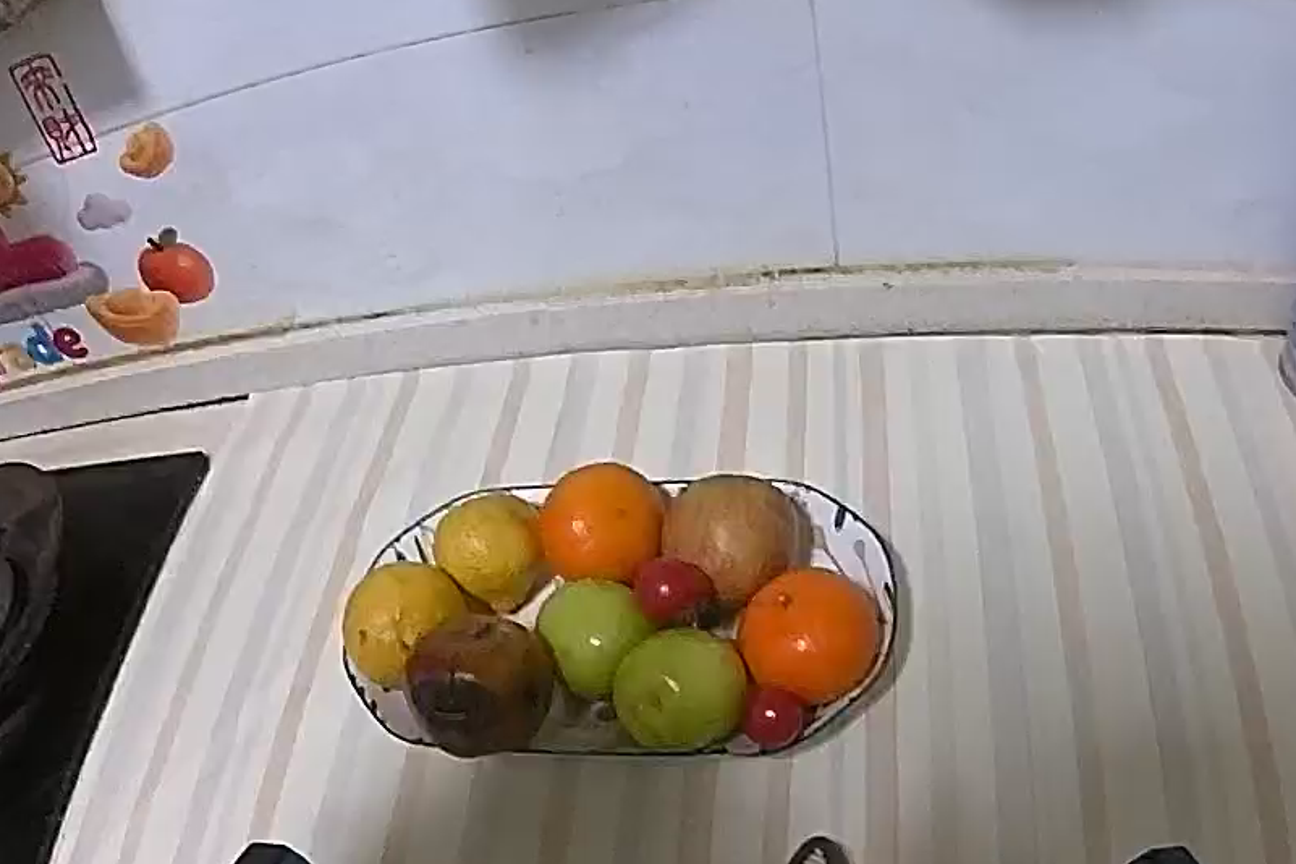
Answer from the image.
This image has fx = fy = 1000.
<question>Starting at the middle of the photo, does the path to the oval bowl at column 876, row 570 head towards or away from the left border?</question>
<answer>Away from.</answer>
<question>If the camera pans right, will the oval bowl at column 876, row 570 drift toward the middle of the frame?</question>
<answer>Yes.</answer>
